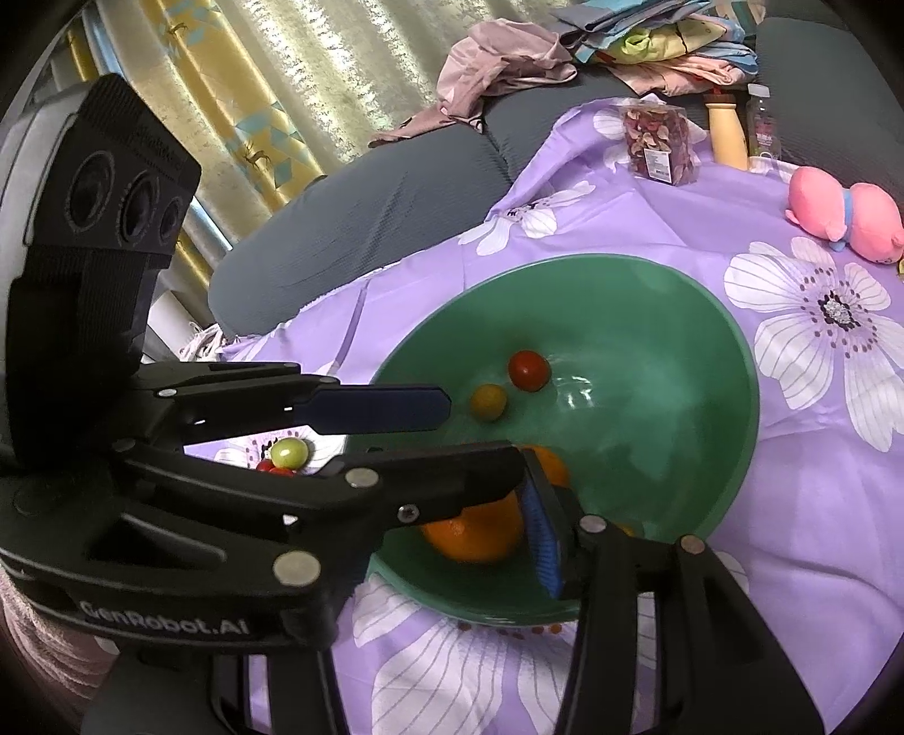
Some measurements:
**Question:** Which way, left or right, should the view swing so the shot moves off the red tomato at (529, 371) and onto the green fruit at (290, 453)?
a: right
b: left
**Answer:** b

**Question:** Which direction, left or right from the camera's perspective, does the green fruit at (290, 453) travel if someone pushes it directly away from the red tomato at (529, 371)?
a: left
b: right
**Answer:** a

